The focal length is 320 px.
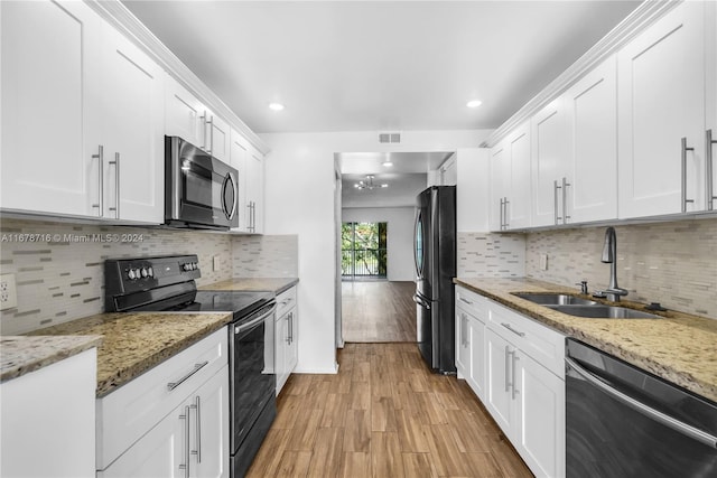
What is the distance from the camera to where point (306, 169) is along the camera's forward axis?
327 centimetres

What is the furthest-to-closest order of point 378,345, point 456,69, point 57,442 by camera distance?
point 378,345, point 456,69, point 57,442

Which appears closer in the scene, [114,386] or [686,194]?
[114,386]

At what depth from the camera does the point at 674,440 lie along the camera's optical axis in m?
0.86

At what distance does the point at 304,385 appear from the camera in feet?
9.55

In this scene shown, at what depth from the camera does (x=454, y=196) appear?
10.3 feet

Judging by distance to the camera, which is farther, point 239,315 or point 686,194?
point 239,315

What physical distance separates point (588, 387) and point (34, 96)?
207 cm

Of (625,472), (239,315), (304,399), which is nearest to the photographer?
(625,472)

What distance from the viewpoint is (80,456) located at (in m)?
0.61

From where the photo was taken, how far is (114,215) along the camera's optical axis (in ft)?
4.14

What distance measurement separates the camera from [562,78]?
187cm

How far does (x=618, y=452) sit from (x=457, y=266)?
6.98 feet

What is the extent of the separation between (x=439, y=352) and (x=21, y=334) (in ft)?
9.41

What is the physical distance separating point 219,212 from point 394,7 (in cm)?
152

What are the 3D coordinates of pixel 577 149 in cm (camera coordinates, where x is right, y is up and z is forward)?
(123, 50, 181)

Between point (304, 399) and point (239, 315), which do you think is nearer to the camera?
point (239, 315)

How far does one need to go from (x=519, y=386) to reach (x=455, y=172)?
208 centimetres

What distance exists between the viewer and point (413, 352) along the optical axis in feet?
12.2

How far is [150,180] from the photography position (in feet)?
4.92

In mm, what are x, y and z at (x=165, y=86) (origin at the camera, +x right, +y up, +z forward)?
(-963, 759, 1606)

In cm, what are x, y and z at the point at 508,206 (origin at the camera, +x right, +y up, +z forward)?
(129, 28, 278)

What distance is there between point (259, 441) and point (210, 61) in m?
2.39
